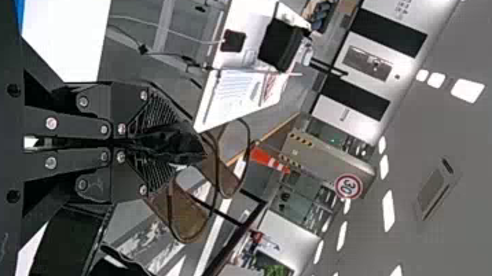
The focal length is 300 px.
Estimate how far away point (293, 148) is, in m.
8.051
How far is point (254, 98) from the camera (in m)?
1.645
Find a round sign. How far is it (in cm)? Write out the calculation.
Pixel: (349, 183)
Endpoints: (336, 186), (362, 186)
Apparent span = 362 - 336 = 26 px
True span ≈ 45.3 cm
Depth = focal length · true span / apparent span = 300 · 45.3 / 26 = 522.7 cm
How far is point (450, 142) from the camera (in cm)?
416.8
